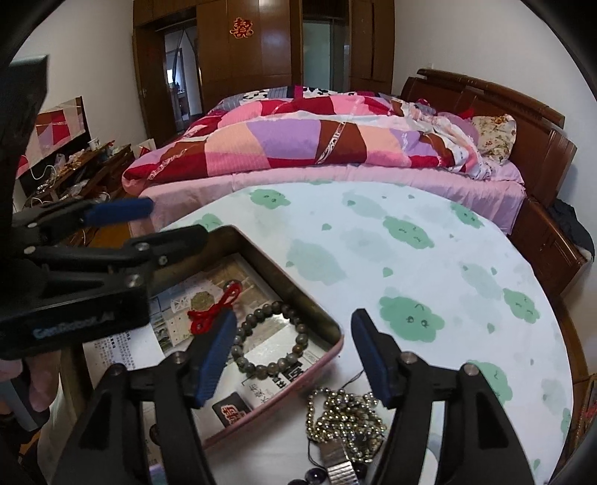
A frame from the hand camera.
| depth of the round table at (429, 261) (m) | 0.224 |
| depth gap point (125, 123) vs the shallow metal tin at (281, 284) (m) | 1.701 |
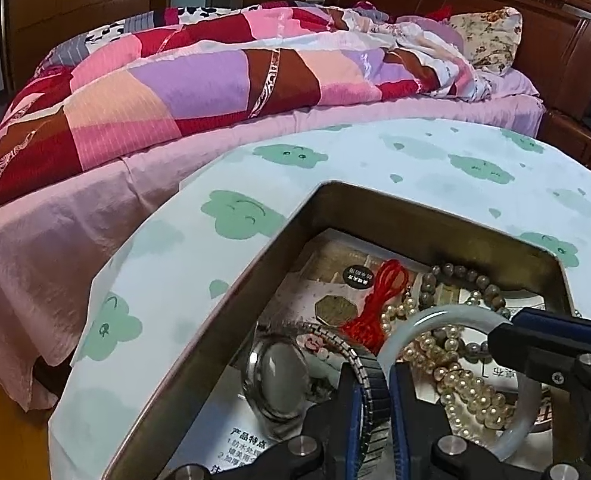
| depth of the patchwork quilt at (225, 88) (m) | 0.722 |
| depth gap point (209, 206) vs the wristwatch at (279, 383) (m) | 0.130 |
